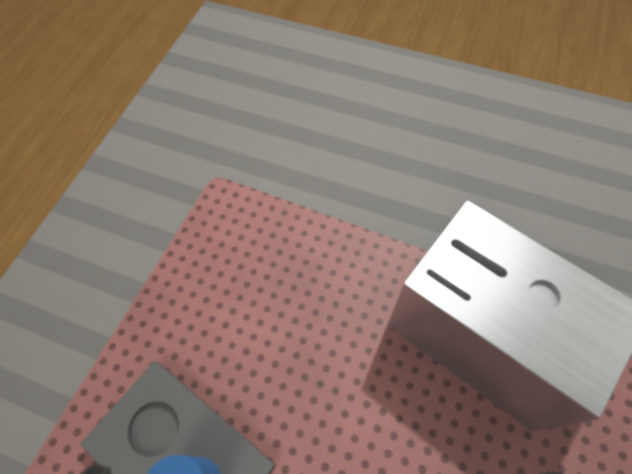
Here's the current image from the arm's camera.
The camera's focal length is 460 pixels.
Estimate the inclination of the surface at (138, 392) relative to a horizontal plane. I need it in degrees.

0

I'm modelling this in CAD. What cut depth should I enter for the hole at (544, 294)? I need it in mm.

4

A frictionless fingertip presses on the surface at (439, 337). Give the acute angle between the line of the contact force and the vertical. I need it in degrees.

90

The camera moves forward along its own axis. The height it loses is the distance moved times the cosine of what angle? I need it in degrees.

27

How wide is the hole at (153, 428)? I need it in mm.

31

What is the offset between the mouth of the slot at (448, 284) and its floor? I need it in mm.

5

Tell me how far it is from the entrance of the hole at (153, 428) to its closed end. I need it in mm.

6

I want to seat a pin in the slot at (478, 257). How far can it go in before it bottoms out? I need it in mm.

10

